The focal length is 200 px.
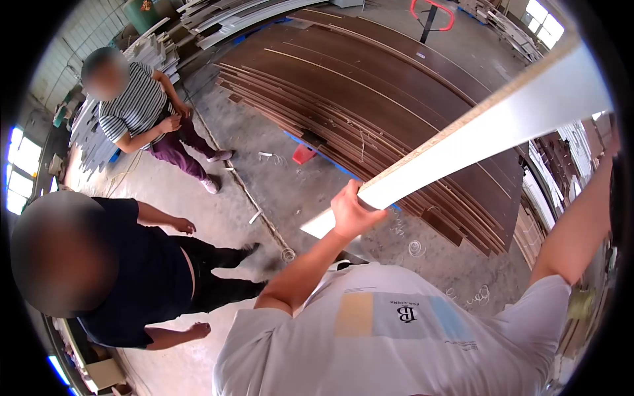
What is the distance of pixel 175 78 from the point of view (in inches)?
63.69

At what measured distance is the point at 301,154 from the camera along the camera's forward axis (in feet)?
5.266

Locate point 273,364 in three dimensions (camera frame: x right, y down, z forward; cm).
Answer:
(-5.1, 19.3, 17.6)

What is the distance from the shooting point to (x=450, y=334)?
17.4 centimetres

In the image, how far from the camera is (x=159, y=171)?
168.5cm

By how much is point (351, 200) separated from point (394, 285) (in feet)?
0.629

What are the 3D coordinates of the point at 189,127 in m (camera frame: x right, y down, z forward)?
(-0.862, -0.491, 1.107)

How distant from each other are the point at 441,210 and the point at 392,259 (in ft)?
2.517

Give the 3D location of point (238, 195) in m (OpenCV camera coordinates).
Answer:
(-0.665, -0.042, 1.625)

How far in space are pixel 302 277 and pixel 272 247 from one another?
115.5 centimetres

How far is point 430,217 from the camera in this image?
33.40 inches

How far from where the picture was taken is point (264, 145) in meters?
1.774

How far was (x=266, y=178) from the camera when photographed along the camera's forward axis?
1.672 metres

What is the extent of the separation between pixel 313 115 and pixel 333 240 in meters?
0.668

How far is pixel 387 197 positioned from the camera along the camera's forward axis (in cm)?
36.0

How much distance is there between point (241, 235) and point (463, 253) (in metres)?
1.981

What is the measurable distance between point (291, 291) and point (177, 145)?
1.184 meters

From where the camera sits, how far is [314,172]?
1663 millimetres
